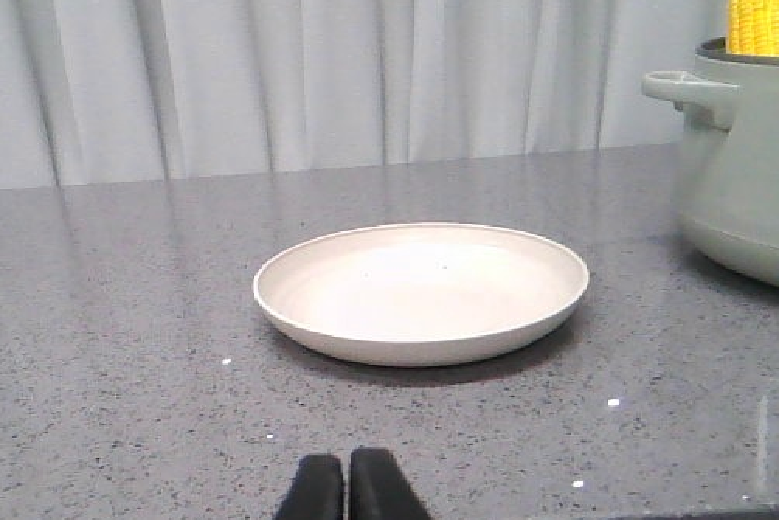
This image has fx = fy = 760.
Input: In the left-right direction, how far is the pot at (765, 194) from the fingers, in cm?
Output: right by 23.8
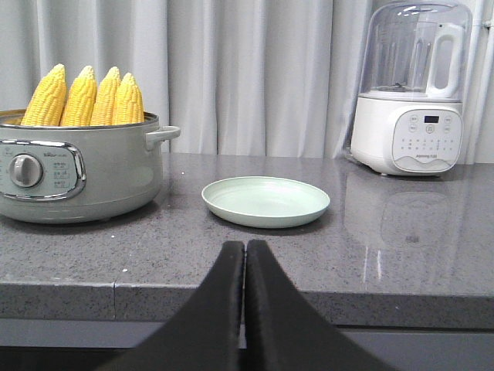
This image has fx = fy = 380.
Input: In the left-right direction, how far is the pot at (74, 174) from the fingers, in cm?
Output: left by 20.5
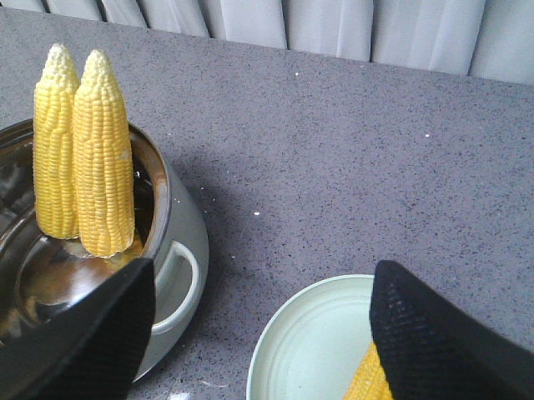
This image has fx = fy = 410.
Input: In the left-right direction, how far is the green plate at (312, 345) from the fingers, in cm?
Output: right by 4.4
